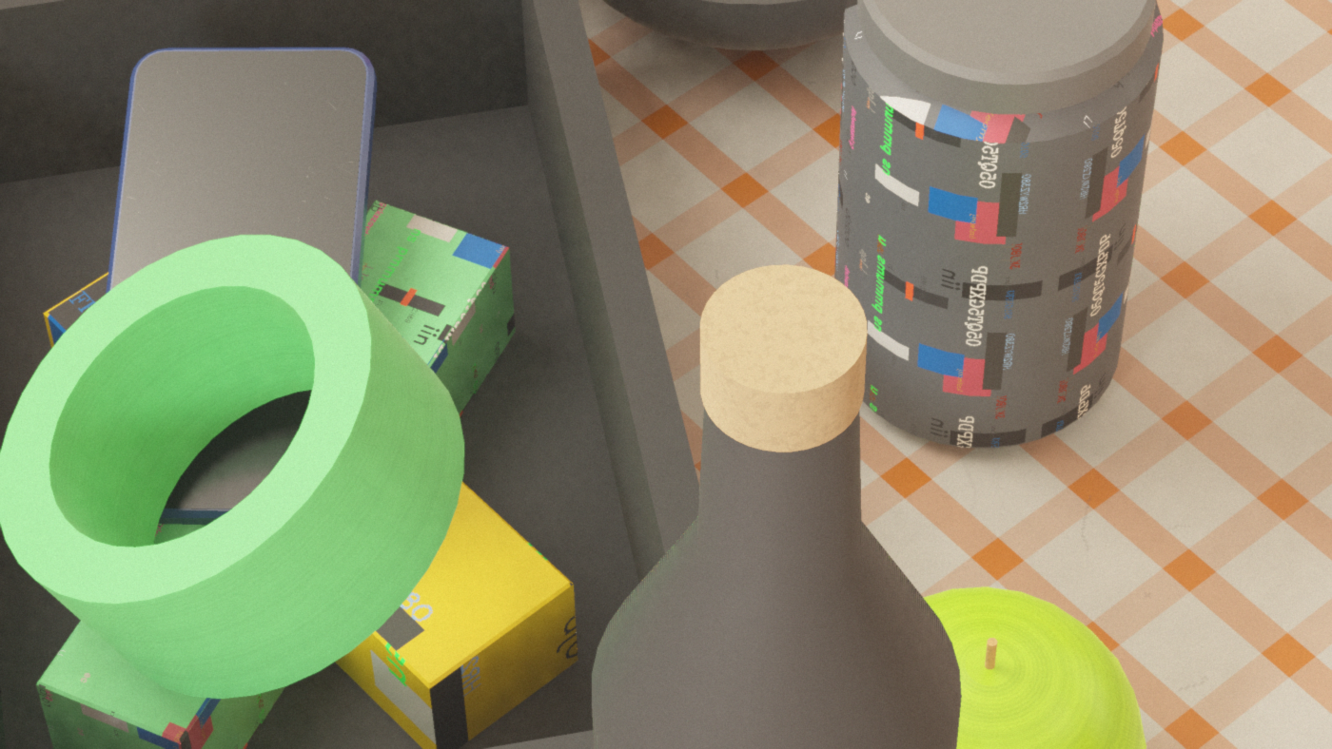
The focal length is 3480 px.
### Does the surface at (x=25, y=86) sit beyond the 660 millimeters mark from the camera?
Yes

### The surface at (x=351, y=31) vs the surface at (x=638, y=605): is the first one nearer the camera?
No

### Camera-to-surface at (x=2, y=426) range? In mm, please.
About 991 millimeters

